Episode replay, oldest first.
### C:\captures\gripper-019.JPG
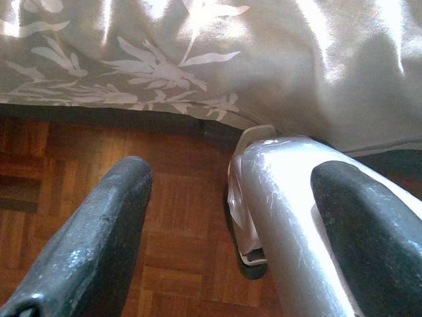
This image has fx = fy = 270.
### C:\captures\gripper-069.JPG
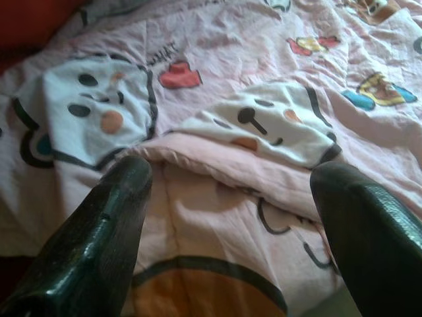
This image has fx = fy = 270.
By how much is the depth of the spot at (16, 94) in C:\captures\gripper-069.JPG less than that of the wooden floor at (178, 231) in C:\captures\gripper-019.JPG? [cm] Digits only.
26.7
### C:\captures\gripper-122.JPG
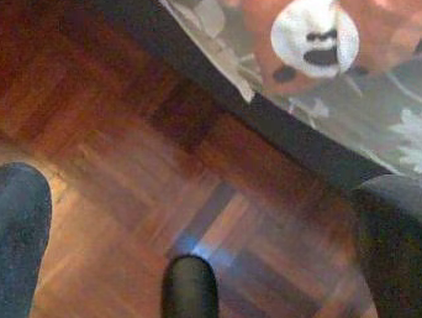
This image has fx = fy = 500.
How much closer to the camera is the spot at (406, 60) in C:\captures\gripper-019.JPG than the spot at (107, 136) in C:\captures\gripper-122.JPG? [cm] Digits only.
48.6
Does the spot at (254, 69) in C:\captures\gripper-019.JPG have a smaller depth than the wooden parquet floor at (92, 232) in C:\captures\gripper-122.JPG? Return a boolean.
true
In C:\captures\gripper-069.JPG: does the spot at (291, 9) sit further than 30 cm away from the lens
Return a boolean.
true
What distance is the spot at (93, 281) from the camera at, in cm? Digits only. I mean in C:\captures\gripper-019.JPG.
5.5
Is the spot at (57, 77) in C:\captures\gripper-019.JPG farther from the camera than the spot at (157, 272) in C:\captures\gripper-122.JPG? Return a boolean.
false
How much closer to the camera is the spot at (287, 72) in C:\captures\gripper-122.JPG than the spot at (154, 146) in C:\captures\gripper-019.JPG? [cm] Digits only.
30.9
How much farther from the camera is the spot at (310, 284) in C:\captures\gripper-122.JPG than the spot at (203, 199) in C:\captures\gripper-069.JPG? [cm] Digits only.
41.3
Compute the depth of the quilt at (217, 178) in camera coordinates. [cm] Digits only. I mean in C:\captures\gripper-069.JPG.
24.4
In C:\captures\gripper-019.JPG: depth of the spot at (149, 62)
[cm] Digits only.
20.7
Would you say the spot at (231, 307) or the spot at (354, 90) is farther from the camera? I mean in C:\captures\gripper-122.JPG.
spot at (231, 307)
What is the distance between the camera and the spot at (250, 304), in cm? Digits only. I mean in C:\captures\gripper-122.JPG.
64.4
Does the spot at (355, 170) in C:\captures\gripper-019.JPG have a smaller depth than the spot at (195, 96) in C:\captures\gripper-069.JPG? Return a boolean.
true
